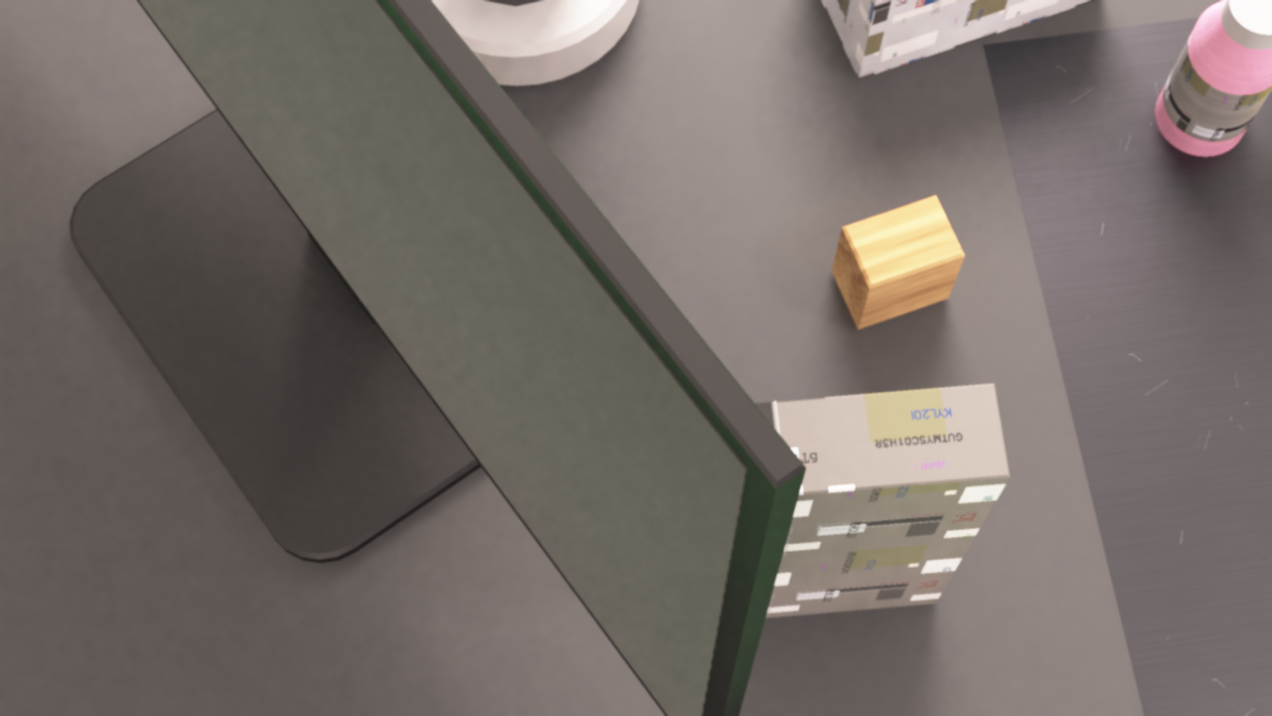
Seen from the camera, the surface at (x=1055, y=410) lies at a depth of 88.3 cm.
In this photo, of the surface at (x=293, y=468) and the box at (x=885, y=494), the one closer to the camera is the box at (x=885, y=494).
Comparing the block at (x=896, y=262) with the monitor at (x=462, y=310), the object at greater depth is the block.
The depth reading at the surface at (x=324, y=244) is 78.9 cm.
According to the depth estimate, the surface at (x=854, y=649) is 84.2 cm from the camera.
